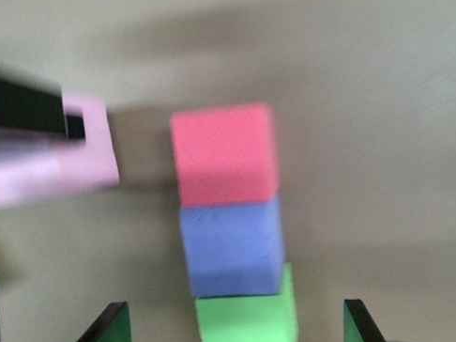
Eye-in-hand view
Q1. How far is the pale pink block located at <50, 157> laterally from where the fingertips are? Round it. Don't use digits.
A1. left: twelve centimetres

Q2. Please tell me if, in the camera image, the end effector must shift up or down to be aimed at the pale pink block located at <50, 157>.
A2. up

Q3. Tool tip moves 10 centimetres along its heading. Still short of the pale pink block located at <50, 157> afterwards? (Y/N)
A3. N

